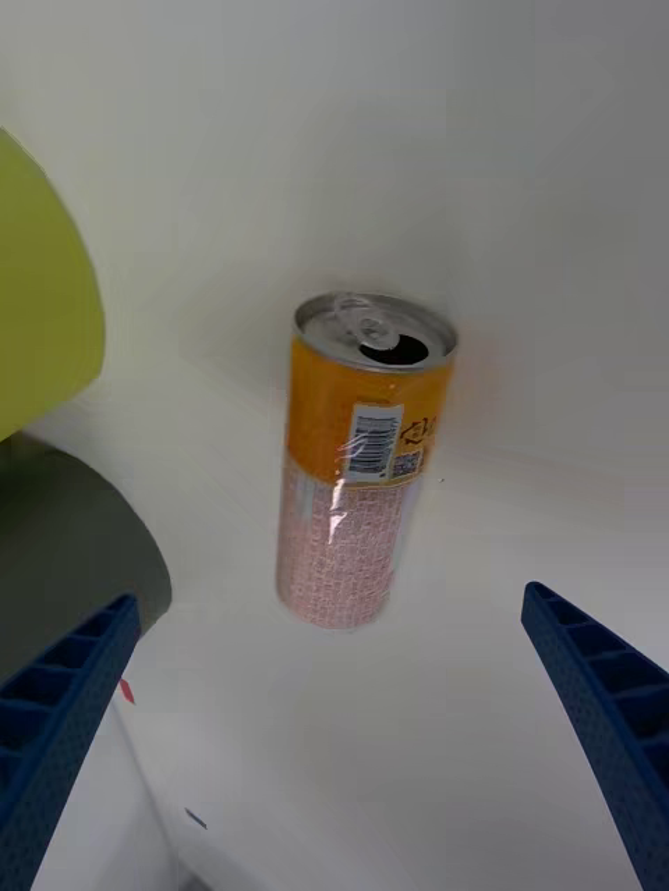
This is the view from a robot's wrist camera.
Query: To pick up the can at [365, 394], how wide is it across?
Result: For the can at [365, 394], the width is 4.7 cm.
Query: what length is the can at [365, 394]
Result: From one end to the other, the can at [365, 394] is roughly 13.2 cm.
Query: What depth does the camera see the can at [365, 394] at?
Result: The range from the camera to the can at [365, 394] is 15.7 cm.
